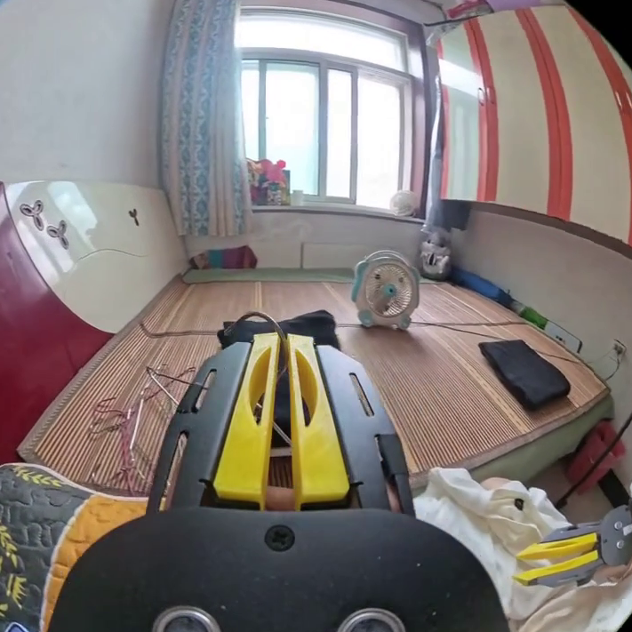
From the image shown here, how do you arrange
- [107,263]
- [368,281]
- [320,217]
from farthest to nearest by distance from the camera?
1. [320,217]
2. [368,281]
3. [107,263]

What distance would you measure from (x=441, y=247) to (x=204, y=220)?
2223 millimetres

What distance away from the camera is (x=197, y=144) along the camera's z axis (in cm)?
164.3

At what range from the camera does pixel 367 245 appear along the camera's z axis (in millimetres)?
2442

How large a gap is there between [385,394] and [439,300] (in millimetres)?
1303

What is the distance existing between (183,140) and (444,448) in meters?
2.55

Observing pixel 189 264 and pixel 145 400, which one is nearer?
pixel 145 400

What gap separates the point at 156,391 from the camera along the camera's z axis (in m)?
0.73

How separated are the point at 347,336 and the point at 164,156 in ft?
6.65

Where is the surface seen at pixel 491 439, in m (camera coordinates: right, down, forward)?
(0.589, 0.375, 0.650)

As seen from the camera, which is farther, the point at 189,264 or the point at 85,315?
the point at 189,264

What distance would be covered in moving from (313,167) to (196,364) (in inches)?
88.84

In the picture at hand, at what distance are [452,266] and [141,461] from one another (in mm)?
2855

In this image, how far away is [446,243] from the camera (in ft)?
7.82

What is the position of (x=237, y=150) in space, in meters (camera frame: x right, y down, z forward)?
(-0.601, -1.403, 1.801)

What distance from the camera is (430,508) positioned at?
460 millimetres

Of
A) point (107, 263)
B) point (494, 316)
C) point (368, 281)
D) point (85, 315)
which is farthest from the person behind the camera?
point (494, 316)

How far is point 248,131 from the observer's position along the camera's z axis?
6.638 feet

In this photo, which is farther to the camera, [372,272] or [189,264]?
[189,264]

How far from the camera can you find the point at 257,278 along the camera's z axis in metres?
2.00

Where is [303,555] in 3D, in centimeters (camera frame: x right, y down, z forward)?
(-0.1, 5.0, 3.7)

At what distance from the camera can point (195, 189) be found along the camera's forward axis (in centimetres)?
180.5

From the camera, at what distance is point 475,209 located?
220.4 cm
